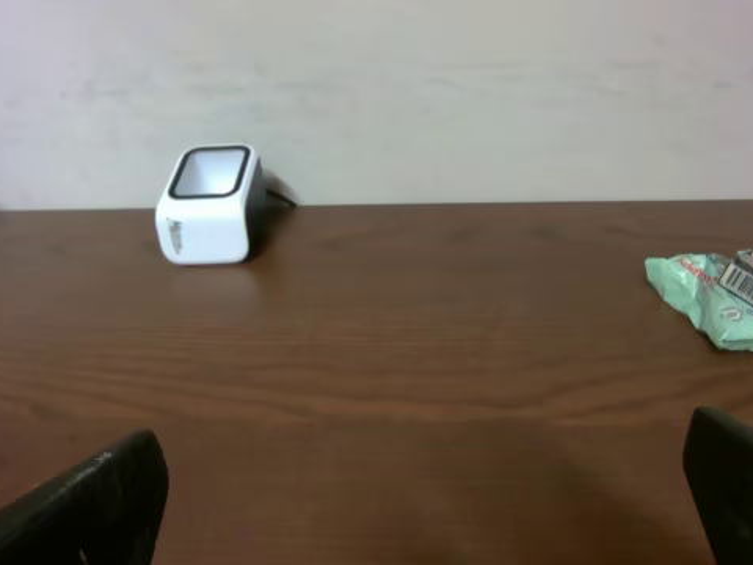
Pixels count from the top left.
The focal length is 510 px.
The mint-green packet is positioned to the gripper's right.
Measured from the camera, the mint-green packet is 40.2cm away.
